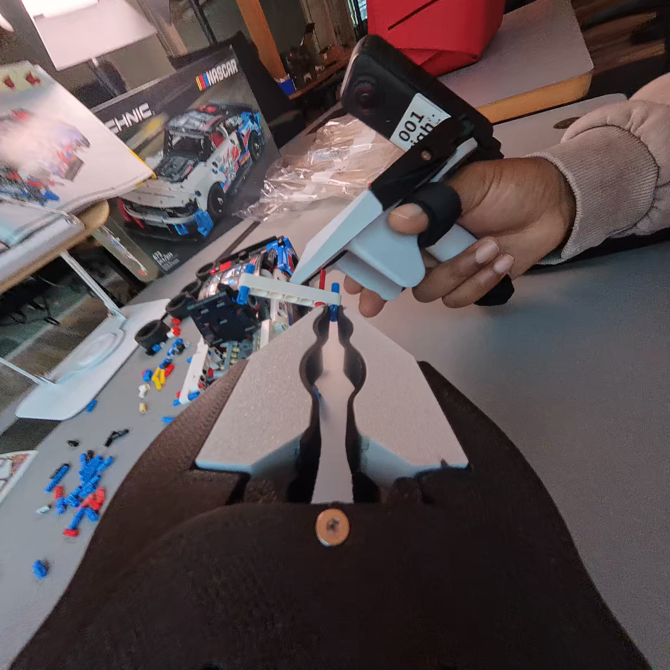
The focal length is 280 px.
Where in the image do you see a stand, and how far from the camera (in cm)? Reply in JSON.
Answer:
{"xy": [89, 285], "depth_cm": 44.0}

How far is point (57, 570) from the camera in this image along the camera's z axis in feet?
0.710

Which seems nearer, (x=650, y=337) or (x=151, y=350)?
(x=650, y=337)

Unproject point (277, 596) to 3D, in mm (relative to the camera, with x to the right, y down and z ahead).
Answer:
(-9, 39, 42)

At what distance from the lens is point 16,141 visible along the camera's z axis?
355mm

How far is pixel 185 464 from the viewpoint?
64 mm

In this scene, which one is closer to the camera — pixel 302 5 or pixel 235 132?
pixel 235 132

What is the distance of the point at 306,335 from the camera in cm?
10.8

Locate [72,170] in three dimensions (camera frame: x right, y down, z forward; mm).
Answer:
(-365, -229, 391)

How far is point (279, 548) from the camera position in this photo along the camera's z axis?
0.047 meters

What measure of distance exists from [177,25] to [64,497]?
5767 millimetres

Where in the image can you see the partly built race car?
(246,308)

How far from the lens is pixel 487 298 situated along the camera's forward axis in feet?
0.663

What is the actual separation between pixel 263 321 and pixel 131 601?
9.07 inches

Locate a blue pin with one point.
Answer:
(334,315)

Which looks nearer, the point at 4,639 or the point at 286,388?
the point at 286,388

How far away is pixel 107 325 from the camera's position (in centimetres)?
50.4

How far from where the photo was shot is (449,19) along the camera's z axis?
665 mm

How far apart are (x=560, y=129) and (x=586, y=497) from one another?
19.43 inches

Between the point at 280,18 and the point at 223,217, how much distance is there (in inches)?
222.81
